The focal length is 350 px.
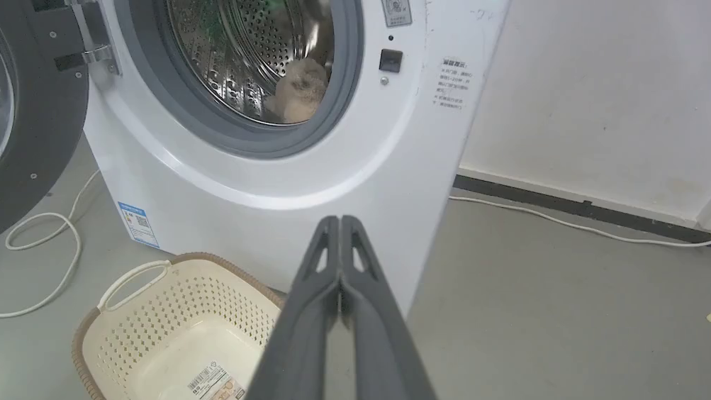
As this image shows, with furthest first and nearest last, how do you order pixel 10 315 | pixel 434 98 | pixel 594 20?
pixel 594 20 → pixel 10 315 → pixel 434 98

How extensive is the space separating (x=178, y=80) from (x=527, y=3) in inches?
27.99

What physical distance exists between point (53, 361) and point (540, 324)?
35.65 inches

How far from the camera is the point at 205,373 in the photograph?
55.3 cm

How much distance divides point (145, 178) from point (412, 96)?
0.487 m

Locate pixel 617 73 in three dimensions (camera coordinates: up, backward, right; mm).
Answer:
(272, -768, 563)

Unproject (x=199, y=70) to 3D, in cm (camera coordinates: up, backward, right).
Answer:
(21.8, -56.8, -26.3)

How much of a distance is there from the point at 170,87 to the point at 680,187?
1.131m

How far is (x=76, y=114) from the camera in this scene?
0.459 meters

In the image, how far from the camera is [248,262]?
2.111 feet

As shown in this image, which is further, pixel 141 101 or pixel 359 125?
pixel 141 101

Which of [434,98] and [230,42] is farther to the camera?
[230,42]

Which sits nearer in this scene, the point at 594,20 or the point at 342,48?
the point at 342,48

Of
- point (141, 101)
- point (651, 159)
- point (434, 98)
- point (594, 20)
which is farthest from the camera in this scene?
point (651, 159)

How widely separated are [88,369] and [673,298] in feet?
3.637

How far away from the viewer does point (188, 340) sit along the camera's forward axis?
0.596m

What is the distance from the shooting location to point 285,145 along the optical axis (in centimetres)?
48.1

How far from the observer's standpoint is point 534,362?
2.092ft

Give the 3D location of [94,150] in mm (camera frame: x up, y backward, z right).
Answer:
(89, -587, -470)

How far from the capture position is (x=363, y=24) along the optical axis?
368 mm

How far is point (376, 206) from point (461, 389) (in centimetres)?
36.9

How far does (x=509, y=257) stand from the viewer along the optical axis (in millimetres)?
841

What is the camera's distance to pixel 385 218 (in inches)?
18.81
